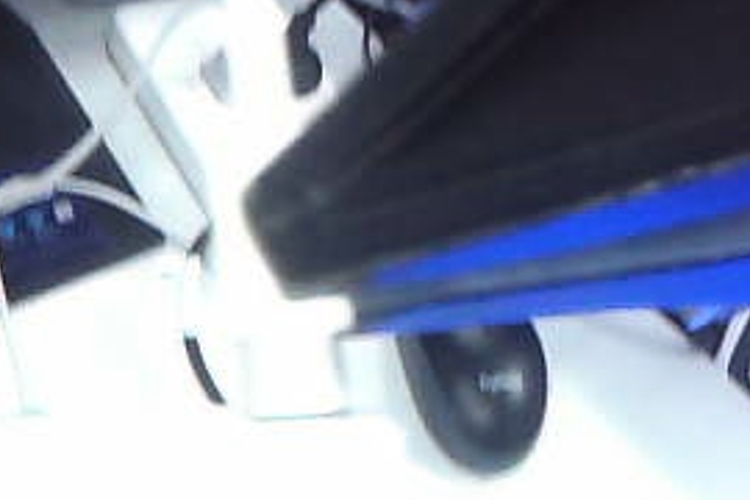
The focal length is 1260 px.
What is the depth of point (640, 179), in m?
0.09
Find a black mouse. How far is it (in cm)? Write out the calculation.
Position in the image: (479, 381)
Opposite edges: (416, 408), (546, 392)
Span in pixels = sqrt((546 - 416)^2 + (408 - 392)^2) = 131 px
True span: about 5.6 cm
Distance from the camera = focal length * true span / span in pixels = 1260 * 5.6 / 131 = 53.9 cm
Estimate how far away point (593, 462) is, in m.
0.57
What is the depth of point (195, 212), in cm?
58.6
